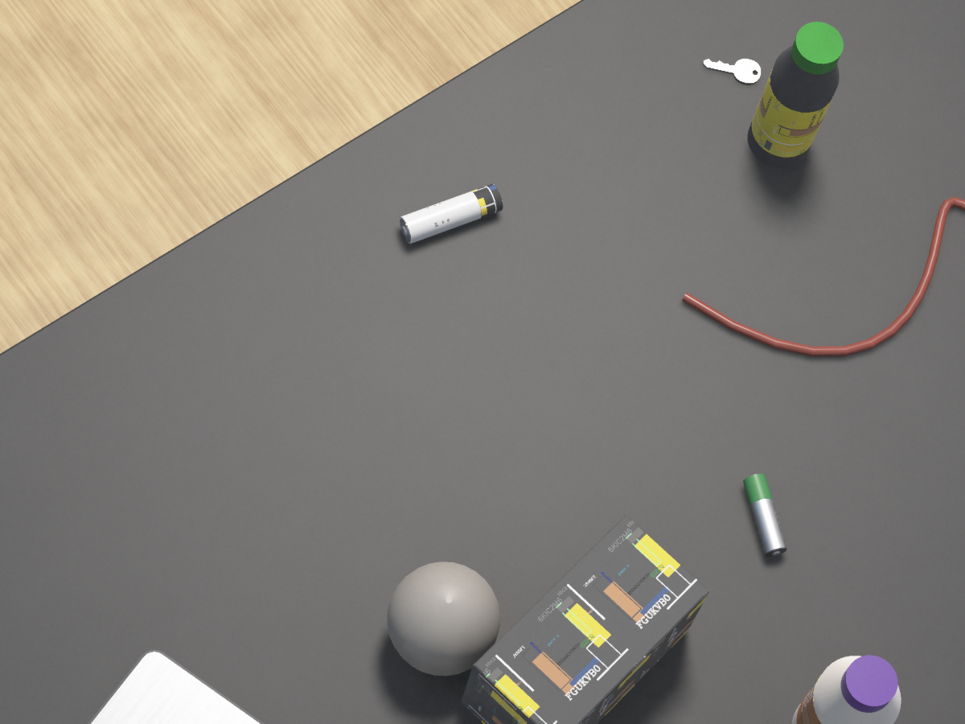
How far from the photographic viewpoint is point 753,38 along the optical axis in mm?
1786

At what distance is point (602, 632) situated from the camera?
1.524m

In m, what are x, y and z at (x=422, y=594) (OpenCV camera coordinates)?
(-0.035, 0.135, 1.535)

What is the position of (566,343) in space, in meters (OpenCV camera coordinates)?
(0.053, -0.012, 1.680)

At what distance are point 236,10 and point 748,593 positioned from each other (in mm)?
1086

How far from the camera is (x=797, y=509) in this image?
164.9 centimetres

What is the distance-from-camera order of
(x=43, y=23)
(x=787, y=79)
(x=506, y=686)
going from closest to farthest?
(x=506, y=686)
(x=787, y=79)
(x=43, y=23)

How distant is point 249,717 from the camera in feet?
5.078

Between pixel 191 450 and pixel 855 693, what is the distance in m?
0.429

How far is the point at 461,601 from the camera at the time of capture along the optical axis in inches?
60.34

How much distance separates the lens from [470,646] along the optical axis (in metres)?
1.536

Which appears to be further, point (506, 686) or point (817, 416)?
point (817, 416)

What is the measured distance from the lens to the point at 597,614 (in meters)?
1.529

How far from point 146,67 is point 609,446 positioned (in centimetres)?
97.2

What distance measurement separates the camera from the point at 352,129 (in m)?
2.476

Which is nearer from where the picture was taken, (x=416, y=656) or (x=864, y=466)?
(x=416, y=656)

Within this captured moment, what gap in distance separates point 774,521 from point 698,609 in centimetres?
9.4
